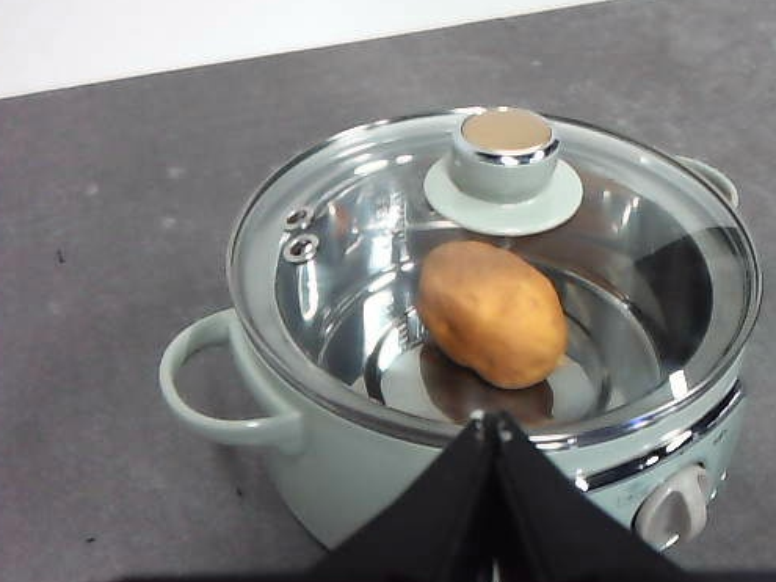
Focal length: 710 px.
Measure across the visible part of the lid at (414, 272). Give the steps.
Physical span ≈ 23.3 cm
Endpoints: (227, 265), (758, 287)
Apparent span = √((758 - 227)² + (287 - 265)²) = 531 px
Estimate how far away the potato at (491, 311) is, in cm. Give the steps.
Physical span ≈ 8.4 cm
Endpoints: (421, 270), (561, 353)
Apparent span = √((561 - 421)² + (353 - 270)²) = 163 px
Distance = focal length · physical span / apparent span = 710 · 8.4 / 163 = 36.6 cm
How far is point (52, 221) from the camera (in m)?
0.55
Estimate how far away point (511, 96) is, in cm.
72.3
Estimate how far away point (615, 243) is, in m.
0.41
